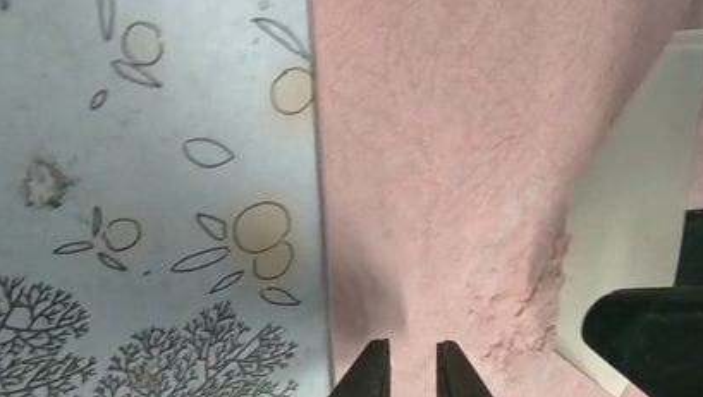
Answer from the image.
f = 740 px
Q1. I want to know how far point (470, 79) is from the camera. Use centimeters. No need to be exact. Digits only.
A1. 15

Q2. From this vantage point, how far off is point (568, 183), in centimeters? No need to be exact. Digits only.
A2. 18

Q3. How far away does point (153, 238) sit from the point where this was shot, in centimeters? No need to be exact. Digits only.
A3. 12

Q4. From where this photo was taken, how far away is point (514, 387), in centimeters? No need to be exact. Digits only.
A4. 20

